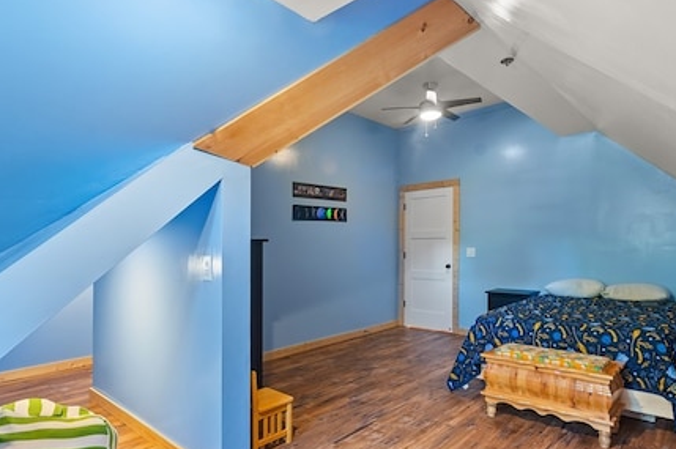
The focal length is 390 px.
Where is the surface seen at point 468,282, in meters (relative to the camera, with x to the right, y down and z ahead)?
(1.85, 0.83, 5.34)

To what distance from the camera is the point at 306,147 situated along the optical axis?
4926 millimetres

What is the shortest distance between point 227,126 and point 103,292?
6.77 feet

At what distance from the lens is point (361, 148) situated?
563cm

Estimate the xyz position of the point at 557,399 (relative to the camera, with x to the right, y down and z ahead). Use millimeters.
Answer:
(1494, 1192, 2492)

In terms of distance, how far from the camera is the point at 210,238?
7.04ft

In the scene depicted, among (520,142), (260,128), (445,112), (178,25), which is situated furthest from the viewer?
(520,142)

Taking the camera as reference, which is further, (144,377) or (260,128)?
(144,377)

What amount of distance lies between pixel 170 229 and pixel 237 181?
64cm

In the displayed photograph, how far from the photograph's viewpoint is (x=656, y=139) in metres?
2.69

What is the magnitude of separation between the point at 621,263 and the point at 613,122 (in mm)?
1920

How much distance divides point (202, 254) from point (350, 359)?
2644 mm

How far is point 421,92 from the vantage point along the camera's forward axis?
184 inches

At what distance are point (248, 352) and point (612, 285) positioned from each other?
3.98 m

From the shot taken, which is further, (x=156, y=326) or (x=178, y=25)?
(x=156, y=326)

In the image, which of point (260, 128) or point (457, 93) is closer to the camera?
point (260, 128)

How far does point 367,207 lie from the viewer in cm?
571

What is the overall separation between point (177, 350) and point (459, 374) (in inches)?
87.9

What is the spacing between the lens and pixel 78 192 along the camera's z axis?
71.9 inches

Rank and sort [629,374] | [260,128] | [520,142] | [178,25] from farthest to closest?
[520,142], [629,374], [260,128], [178,25]

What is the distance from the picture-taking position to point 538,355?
2639mm

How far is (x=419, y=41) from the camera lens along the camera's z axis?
2397 mm

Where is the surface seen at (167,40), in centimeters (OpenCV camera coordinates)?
(-57, -61, 142)
